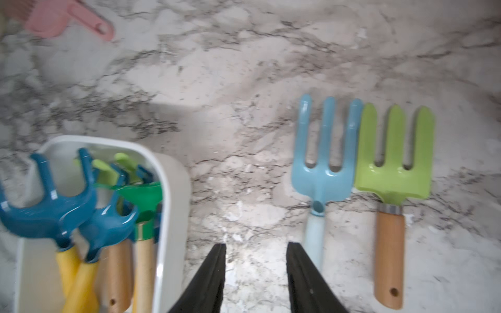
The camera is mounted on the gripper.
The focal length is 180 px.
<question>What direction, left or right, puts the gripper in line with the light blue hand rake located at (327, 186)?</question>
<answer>Right</answer>
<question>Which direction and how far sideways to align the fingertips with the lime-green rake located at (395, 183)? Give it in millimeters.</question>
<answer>Right: 143 millimeters</answer>
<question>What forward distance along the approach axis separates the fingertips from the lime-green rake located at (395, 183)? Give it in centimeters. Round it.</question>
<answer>8 centimeters</answer>
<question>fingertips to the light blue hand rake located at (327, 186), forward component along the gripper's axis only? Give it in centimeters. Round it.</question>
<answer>9 centimeters</answer>
